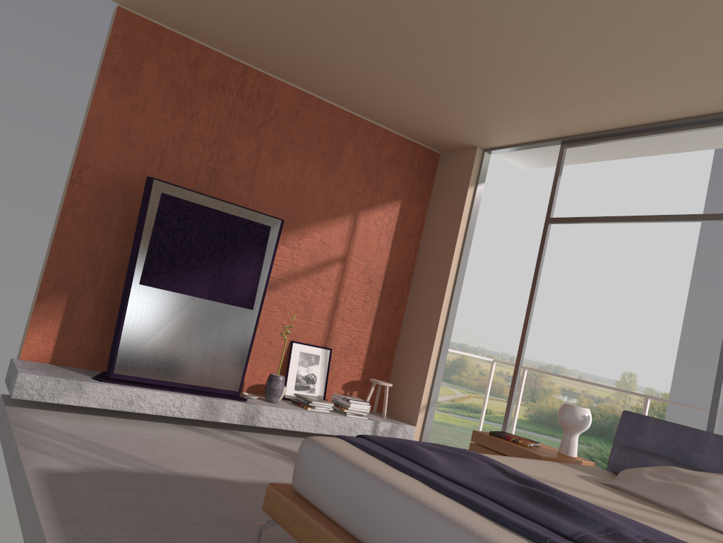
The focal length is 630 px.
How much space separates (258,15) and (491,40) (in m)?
1.72

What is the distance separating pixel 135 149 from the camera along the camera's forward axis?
513cm

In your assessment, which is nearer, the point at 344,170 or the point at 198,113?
the point at 198,113

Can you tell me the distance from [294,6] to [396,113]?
1.85 m

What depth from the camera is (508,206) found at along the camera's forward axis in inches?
915

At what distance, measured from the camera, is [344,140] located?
20.4 ft

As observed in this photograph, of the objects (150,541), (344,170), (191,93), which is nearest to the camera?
(150,541)

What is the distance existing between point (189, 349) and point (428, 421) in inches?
99.5

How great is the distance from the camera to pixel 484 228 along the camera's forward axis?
2325 cm

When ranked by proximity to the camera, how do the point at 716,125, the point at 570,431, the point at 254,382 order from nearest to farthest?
1. the point at 570,431
2. the point at 716,125
3. the point at 254,382

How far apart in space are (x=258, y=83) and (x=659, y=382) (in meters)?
20.8

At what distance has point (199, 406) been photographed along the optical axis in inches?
194

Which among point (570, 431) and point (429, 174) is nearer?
point (570, 431)

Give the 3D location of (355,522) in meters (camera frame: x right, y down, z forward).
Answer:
(-0.02, 0.94, 2.35)

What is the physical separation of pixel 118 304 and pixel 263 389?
60.9 inches

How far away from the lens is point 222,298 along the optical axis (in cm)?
514

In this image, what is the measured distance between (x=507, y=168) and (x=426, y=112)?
18436 mm

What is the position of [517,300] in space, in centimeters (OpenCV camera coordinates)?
(568, 104, 2286)

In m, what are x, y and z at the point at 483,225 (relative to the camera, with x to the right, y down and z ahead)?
(4.53, -1.72, 23.27)

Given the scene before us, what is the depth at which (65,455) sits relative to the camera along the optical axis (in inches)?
141

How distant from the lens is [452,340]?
22902 millimetres

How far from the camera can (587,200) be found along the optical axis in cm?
2301

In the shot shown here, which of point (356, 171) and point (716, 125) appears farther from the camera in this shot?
point (356, 171)
